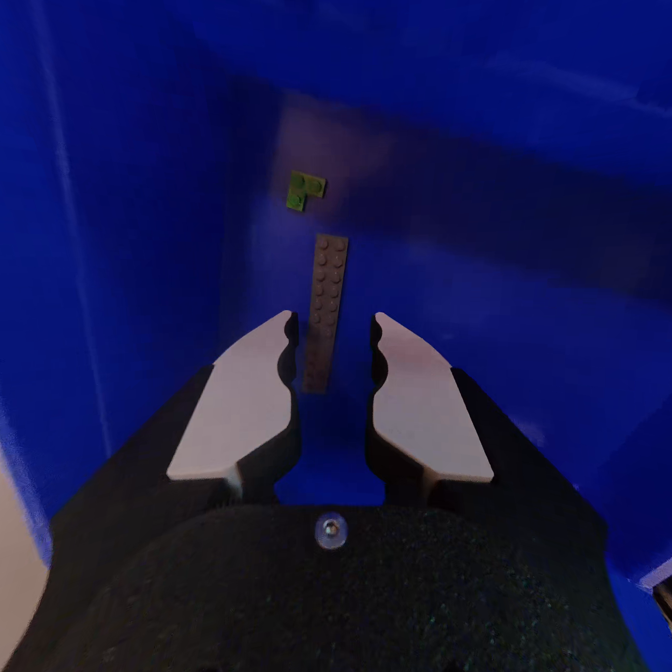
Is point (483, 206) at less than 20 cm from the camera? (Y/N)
Y

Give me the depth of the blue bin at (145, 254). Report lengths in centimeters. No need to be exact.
Roughly 10 cm

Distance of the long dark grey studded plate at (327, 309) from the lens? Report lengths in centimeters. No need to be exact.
Roughly 16 cm

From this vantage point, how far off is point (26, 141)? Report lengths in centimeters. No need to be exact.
Roughly 6 cm

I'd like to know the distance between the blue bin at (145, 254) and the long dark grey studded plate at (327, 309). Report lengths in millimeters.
Roughly 85 mm

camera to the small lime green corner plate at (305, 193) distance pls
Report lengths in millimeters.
Roughly 132 mm

